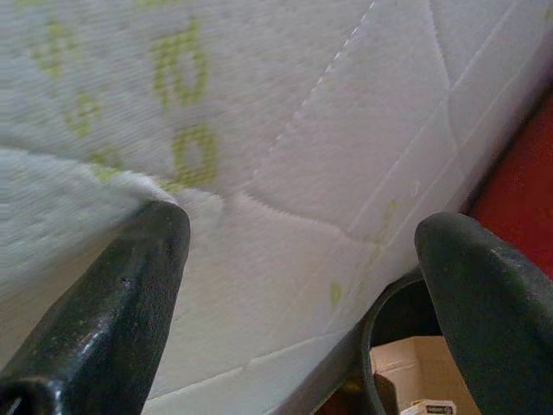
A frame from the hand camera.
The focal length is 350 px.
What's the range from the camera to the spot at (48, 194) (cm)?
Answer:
7.3 centimetres.
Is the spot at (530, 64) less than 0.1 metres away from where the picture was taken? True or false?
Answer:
False.
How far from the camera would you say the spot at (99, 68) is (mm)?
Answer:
69 millimetres.
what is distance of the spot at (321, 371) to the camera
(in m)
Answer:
0.396 metres.
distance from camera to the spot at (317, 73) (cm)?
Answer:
10.5 centimetres.
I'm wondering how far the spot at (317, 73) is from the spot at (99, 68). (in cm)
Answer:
6.1 centimetres.
